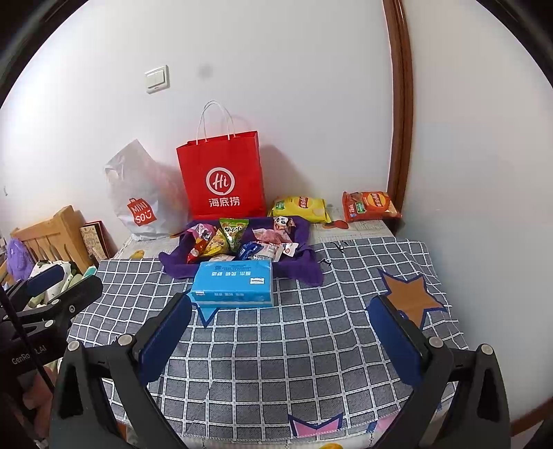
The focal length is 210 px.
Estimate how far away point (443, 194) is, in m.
0.454
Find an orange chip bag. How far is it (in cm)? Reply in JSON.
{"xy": [359, 204], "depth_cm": 65.3}
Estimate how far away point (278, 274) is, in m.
0.464
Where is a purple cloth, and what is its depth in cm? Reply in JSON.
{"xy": [302, 267], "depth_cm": 45.0}
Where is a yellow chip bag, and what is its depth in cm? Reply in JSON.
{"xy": [311, 209], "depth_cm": 64.8}
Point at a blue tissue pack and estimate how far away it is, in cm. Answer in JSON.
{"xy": [241, 284], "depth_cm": 38.1}
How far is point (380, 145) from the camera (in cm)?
63.6
